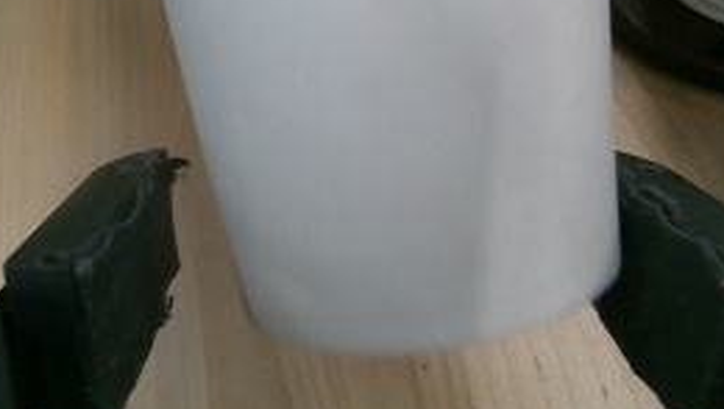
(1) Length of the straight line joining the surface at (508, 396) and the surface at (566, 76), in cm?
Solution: 12.3 cm
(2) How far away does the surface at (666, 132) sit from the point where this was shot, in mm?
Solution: 197 mm
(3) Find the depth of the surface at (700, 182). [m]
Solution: 0.189 m
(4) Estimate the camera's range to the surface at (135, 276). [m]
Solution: 0.080 m
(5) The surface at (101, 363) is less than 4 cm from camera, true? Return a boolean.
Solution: False
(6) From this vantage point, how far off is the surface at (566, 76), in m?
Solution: 0.066 m
